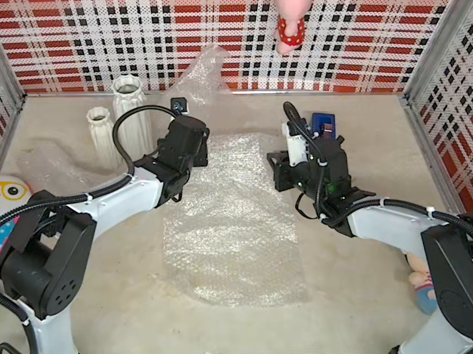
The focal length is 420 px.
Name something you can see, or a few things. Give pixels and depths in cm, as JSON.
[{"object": "short white ribbed vase", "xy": [100, 118], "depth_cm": 96.0}, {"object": "crumpled bubble wrap pile", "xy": [206, 90], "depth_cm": 119.3}, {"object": "doll head plush toy", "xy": [419, 277], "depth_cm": 82.1}, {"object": "tall white ribbed vase", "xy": [127, 88], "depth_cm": 97.0}, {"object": "blue box", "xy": [326, 125], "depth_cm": 107.2}, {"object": "owl plush toy", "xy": [1, 195], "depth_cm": 93.1}]
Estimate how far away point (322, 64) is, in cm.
122.6
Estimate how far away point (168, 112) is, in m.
0.82
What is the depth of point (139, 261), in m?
0.92
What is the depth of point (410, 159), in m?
1.09
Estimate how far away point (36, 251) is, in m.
0.52
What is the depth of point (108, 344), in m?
0.82
